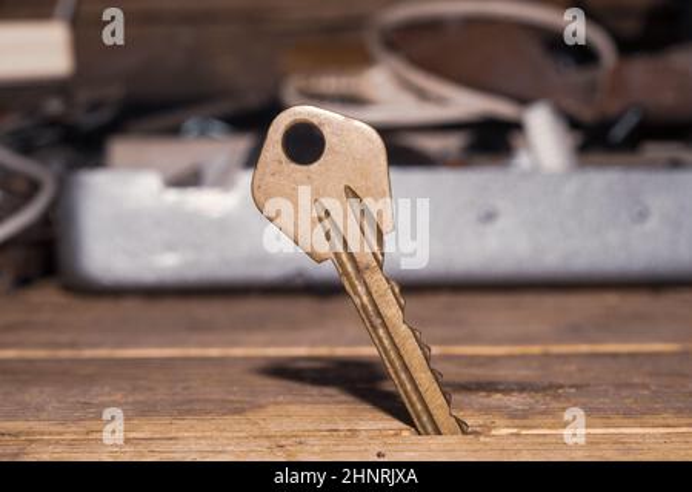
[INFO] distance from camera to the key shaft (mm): 193
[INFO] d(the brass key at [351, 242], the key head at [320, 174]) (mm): 11
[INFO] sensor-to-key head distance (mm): 193
